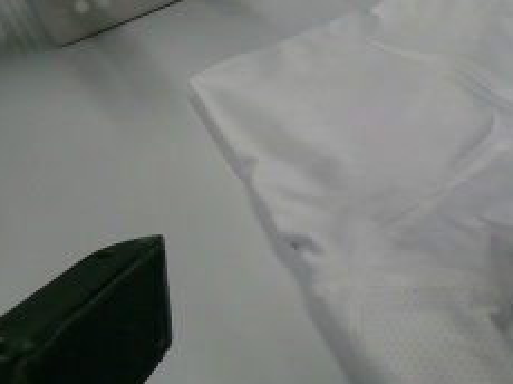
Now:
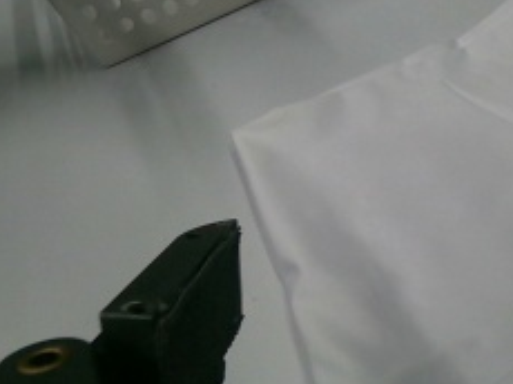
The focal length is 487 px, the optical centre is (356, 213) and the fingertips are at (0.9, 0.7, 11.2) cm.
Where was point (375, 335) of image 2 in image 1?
[321, 192]
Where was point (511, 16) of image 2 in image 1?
out of view
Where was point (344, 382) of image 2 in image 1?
[299, 219]
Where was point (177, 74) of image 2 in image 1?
[129, 49]
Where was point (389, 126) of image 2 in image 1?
[320, 66]
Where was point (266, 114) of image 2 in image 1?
[218, 64]
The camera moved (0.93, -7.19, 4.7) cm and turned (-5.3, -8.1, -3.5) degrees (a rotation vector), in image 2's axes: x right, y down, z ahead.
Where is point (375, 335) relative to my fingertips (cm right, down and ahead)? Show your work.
Same point in image 1: (321, 192)
Lens distortion: small
Corrected for the turn = (321, 192) rotated by (5.3, 8.1, 3.5) degrees = (393, 147)
Disparity in y = 147 − 335 = -188 px
Pixels from centre = 147 − 213 = -66 px
Depth = (focal length × move down − pixels from centre × move ahead) / disparity = (487 × (-7.19) − (-66) × 4.7) / (-188) = (-3501.53 − (-310.2)) / (-188) = -3191.33 / (-188) = 17.0 cm
Right of the camera = (x − centre x) × depth / focal length = (375 − 356) × 17.0 / 487 = 0.7 cm
Down from the camera = (y − centre y) × depth / focal length = (335 − 213) × 17.0 / 487 = 4.3 cm
From the fingertips = (right, down, depth) − fingertips = (0.7, 4.3, 17.0) − (0.9, 0.7, 11.2) = (-0.2, 3.6, 5.8) cm
Is that point where the fingertips would close? no
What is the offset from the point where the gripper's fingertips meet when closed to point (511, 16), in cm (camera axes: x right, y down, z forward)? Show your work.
Same point in image 1: out of view, so can't triangulate
Estimated depth ≈ 25.6 cm
Right of the camera ≈ 8.3 cm
Down from the camera ≈ -10.4 cm
From the fingertips = (right, down, depth) − fingertips = (8.3, -10.4, 25.6) − (0.9, 0.7, 11.2) = (7.4, -11.1, 14.4) cm
Is that point where the fingertips would close? no
